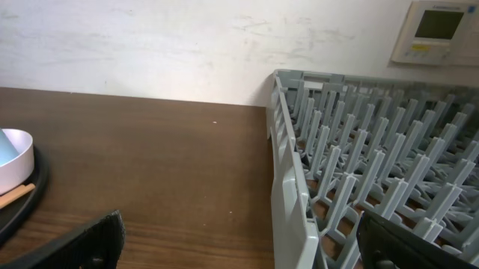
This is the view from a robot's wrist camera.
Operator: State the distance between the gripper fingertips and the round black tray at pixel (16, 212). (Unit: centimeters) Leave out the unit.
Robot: 33.6
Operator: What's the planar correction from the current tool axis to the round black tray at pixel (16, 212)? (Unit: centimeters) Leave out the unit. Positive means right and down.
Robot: (-26.7, 13.6)
